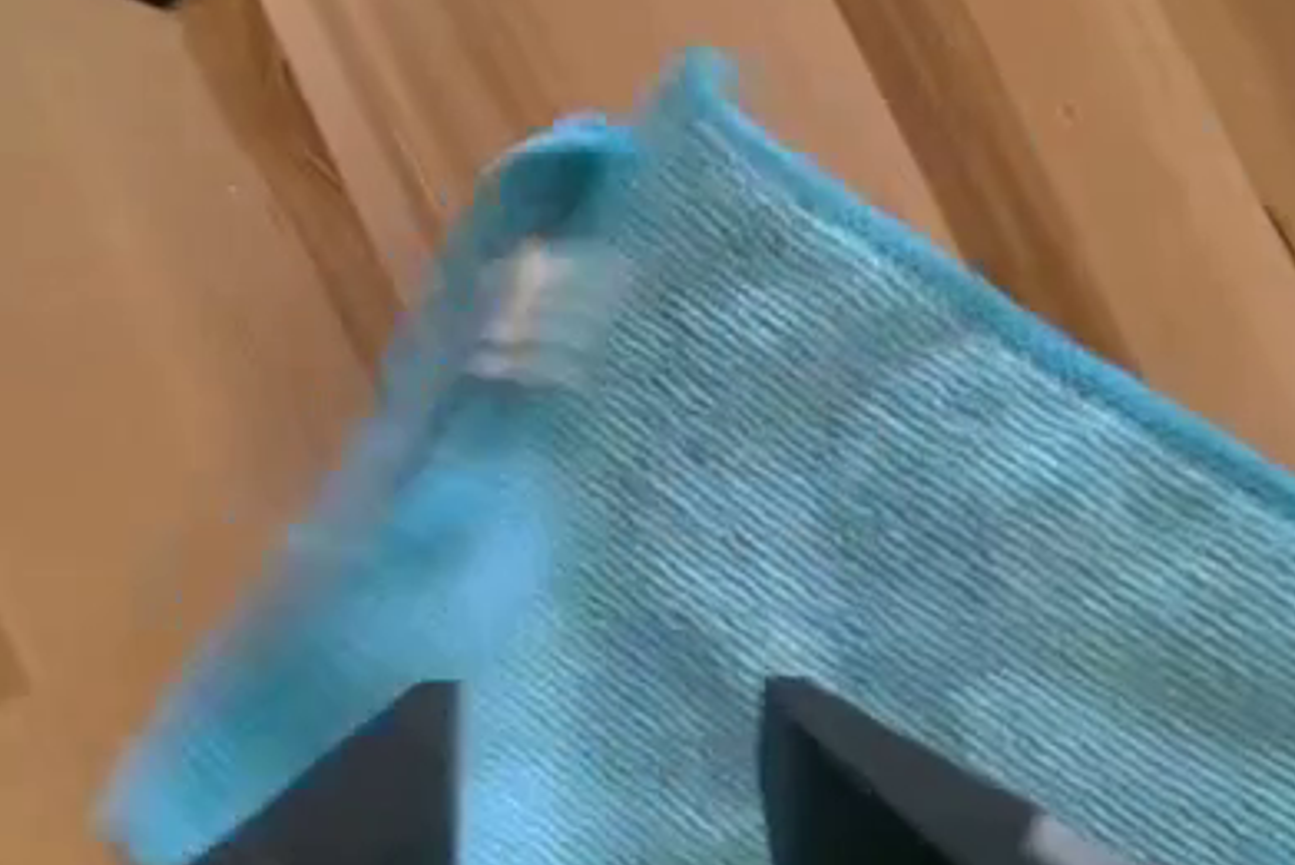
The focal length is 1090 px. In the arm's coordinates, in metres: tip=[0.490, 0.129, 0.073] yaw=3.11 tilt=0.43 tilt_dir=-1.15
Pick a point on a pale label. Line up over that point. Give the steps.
Pale label: at (508, 299)
Going straight down, the gripper lands at: (661, 675)
Error right in the image ≈ -0.024 m
Error up in the image ≈ 0.060 m
Image right, in the arm's axes = (cos(yaw), sin(yaw)) = (cos(3.11), sin(3.11)) = (-1.000, 0.032)
Image up, in the arm's axes = (-sin(yaw), cos(yaw)) = (-0.032, -1.000)
Move = error right * image right + error up * image up = -0.024 * (-1.000, 0.032) + 0.060 * (-0.032, -1.000) = (0.022, -0.061) m
New position = tip + move = (0.490, 0.129) + (0.022, -0.061) = (0.512, 0.068) m
Distance to move = sqrt(0.022^2 + (-0.061)^2) = 0.065 m
Lined up before the move (within 0.02 m)? 0.065 >= 0.02, so no
